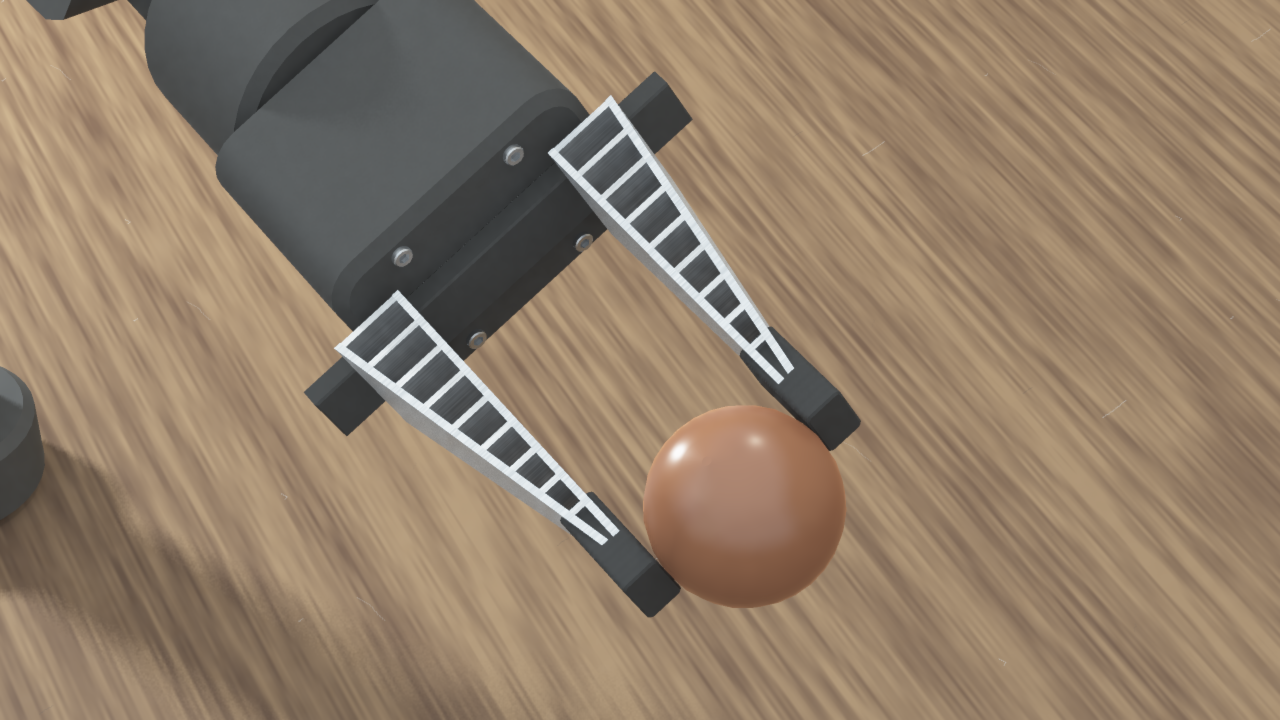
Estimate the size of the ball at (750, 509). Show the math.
True size ~ 4.2 cm
Edge pixels: (653, 461), (834, 551)
Size in the image = sqrt((834 - 653)**2 + (551 - 461)**2) = 202 px
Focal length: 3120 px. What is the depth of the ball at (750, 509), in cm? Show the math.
Distance from the camera = focal length * true size / size in the image = 3120 * 4.2 / 202 = 64.9 cm
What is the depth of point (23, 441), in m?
1.221
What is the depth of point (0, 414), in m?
1.227
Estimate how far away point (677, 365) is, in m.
1.295
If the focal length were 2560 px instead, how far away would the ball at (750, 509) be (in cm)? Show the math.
Distance from the camera = focal length * true size / size in the image = 2560 * 4.2 / 202 = 53.2 cm
